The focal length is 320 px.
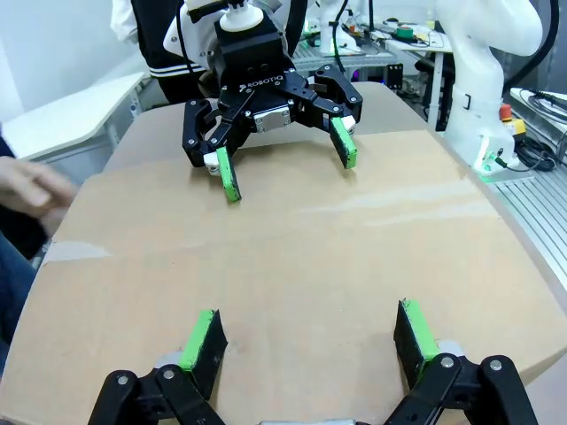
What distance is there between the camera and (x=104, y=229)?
0.210 m

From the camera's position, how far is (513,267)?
151mm

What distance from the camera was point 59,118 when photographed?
0.834 m

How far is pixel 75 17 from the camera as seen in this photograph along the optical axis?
5.124 ft

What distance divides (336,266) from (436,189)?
4.19 inches

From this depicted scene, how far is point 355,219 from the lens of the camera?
197 millimetres

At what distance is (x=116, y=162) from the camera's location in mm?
526

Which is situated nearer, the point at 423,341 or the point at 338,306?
the point at 423,341

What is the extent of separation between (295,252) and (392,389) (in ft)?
0.301

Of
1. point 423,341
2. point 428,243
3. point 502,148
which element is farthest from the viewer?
point 502,148

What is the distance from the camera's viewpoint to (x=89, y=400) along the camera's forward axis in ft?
0.376

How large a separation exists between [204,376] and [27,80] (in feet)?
6.673

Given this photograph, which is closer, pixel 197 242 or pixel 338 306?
pixel 338 306

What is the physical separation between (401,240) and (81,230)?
0.227 meters

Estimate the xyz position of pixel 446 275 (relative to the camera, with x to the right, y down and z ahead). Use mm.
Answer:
(87, 31, 155)

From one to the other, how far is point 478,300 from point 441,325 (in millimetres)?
27

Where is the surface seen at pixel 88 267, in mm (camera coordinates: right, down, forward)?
(-128, 33, 183)

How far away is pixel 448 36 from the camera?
1.809ft

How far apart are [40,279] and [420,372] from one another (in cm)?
23.3

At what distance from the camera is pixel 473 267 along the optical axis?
6.15 inches

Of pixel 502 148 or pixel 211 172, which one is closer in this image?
pixel 211 172

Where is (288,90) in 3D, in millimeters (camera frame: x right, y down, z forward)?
(4, -107, 259)

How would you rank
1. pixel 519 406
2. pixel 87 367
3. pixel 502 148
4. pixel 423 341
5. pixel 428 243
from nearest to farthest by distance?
1. pixel 519 406
2. pixel 423 341
3. pixel 87 367
4. pixel 428 243
5. pixel 502 148
